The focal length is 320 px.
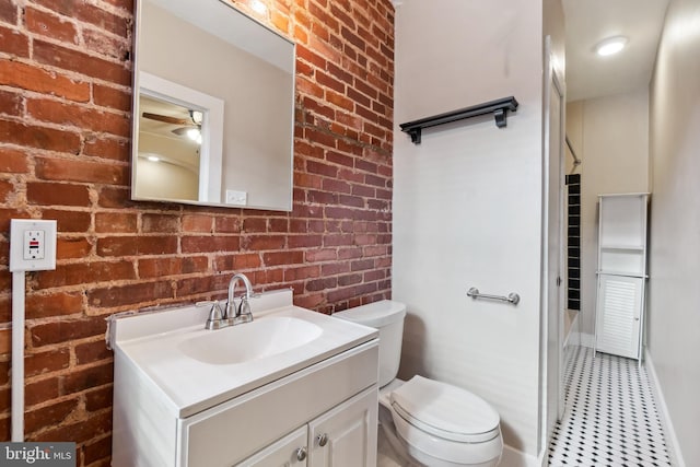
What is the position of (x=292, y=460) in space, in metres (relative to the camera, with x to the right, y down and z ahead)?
(-0.15, 0.59, 0.84)

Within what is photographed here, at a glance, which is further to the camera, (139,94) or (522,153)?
(522,153)

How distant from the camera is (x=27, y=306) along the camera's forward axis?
814 millimetres

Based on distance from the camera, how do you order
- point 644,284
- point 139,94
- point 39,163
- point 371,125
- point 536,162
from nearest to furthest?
point 39,163
point 139,94
point 536,162
point 371,125
point 644,284

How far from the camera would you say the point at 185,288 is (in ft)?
3.66

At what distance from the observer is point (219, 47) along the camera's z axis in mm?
1212

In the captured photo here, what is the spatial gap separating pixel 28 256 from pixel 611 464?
2.59 metres

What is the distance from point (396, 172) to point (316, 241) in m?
0.79

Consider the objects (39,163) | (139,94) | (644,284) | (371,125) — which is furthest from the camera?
(644,284)

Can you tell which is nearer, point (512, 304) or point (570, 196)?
point (512, 304)

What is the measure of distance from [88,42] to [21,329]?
2.56ft

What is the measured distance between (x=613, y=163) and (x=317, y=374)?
12.9 feet

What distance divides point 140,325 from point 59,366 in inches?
7.8

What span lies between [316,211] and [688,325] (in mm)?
1888

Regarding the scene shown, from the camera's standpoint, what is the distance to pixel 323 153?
160 centimetres

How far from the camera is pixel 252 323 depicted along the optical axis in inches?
46.6

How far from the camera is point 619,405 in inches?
88.5

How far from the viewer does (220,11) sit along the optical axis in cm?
120

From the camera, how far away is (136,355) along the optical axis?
87 centimetres

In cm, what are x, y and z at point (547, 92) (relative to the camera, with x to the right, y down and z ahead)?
(97, -69, 159)

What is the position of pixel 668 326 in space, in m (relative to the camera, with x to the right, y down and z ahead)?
(2.04, 0.60, 2.07)

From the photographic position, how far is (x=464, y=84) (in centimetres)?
178
